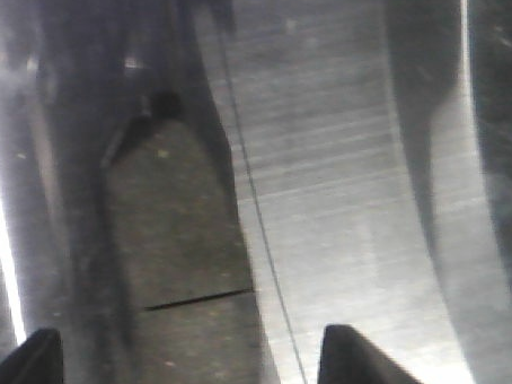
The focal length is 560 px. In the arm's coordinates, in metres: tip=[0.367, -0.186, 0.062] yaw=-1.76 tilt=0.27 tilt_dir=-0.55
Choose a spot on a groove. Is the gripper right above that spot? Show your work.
Groove: at (197, 299)
Spot straight below the gripper: (176, 307)
Gap right in the picture ≈ 0.006 m
Gap up in the picture ≈ 0.002 m
Picture right, in the arm's axes = (cos(yaw), sin(yaw)) = (cos(-1.76), sin(-1.76)) = (-0.188, -0.982)
Picture up, in the arm's axes = (-sin(yaw), cos(yaw)) = (0.982, -0.188)
Move = gap right * picture right + gap up * picture up = 0.006 * (-0.188, -0.982) + 0.002 * (0.982, -0.188) = (0.001, -0.006) m
Target = tip + move = (0.367, -0.186) + (0.001, -0.006) = (0.368, -0.192) m
Length of the move = sqrt(0.001^2 + (-0.006)^2) = 0.006 m
Lined up (within 0.02 m)? 0.006 < 0.02, so yes
